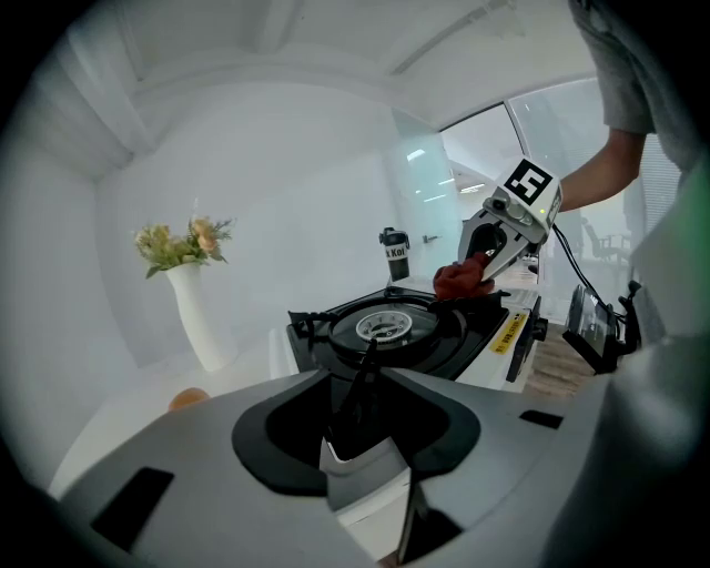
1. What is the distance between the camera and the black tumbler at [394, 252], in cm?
57.8 cm, roughly.
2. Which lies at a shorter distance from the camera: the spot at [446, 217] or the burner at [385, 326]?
The burner at [385, 326] is closest.
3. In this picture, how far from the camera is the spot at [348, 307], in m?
0.252 m from the camera.
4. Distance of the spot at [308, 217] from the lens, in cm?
Depth: 101.0 cm.
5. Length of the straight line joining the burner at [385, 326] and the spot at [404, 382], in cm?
It's about 13.0 cm.
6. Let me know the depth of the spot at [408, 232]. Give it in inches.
About 56.2 in from the camera.
